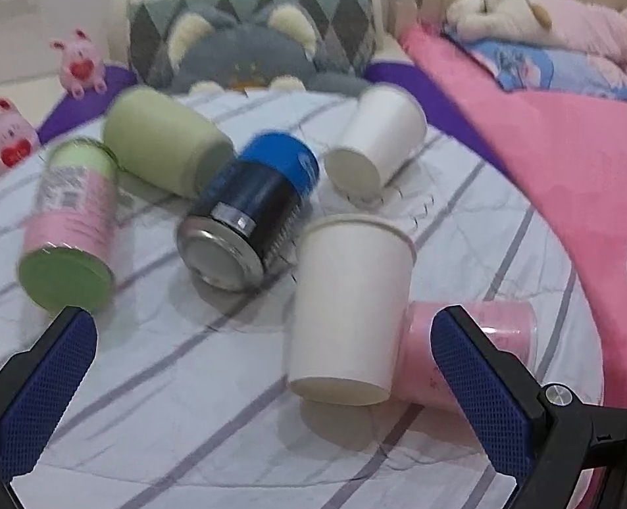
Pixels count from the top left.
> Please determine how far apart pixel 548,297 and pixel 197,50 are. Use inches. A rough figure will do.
35in
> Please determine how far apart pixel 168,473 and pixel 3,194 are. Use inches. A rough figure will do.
13in
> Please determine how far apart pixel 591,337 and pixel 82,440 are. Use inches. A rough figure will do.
13in
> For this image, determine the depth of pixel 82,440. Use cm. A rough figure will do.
18cm
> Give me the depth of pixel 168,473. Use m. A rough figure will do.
0.18m
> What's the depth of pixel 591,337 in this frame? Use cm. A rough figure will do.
25cm
